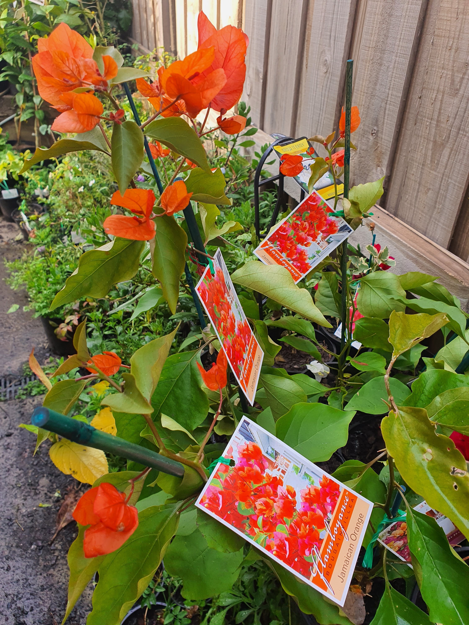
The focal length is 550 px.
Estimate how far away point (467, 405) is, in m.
0.476
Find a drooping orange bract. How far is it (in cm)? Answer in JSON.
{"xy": [224, 60], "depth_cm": 46.9}
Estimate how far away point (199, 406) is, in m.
0.589
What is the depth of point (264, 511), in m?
0.462
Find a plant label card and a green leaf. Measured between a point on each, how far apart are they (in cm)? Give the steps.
Plant label card: pixel (287, 510), depth ≈ 47.5 cm
Green leaf: pixel (169, 257), depth ≈ 47.9 cm
Difference across the image ≈ 24.1 cm
Depth difference = 47.9 - 47.5 = 0.4 cm
Straight-line distance = sqrt(difference across the image^2 + depth difference^2) = sqrt(24.1^2 + 0.4^2) = 24.1 cm
